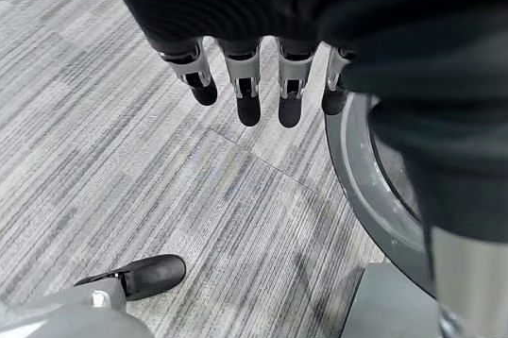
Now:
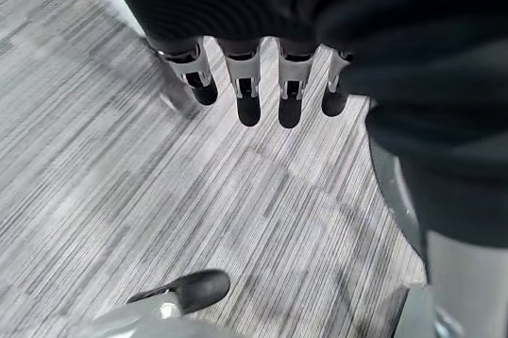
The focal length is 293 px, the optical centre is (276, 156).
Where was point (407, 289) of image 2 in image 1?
[363, 269]
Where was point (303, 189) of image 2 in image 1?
[265, 171]
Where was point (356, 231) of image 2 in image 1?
[316, 214]
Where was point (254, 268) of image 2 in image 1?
[211, 251]
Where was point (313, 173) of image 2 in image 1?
[277, 155]
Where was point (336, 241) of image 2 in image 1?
[296, 223]
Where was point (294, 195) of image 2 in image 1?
[256, 178]
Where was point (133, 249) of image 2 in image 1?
[81, 232]
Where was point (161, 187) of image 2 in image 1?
[114, 167]
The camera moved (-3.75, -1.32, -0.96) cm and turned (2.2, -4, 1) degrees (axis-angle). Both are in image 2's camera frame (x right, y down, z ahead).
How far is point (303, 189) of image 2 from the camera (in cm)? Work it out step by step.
Match in image 1: (265, 171)
Lens distortion: small
Without the rotation = (265, 171) rotated by (-2.2, 4, -1) degrees = (286, 182)
Disparity in x = 286 - 303 = -17 px
Pixels from centre = 286 - 276 = 10 px
Depth = (focal length × move right - pixels from centre × move ahead) / disparity = (293 × (-3.75) - 10 × (-0.96)) / (-17) = (-1098.75 - (-9.6)) / (-17) = -1089.15 / (-17) = 64.1 cm
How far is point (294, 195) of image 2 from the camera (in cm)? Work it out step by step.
Match in image 1: (256, 178)
Lens distortion: small
Without the rotation = (256, 178) rotated by (-2.2, 4, -1) degrees = (277, 189)
Disparity in x = 277 - 294 = -17 px
Pixels from centre = 277 - 276 = 1 px
Depth = (focal length × move right - pixels from centre × move ahead) / disparity = (293 × (-3.75) - 1 × (-0.96)) / (-17) = (-1098.75 - (-0.96)) / (-17) = -1097.79 / (-17) = 64.6 cm
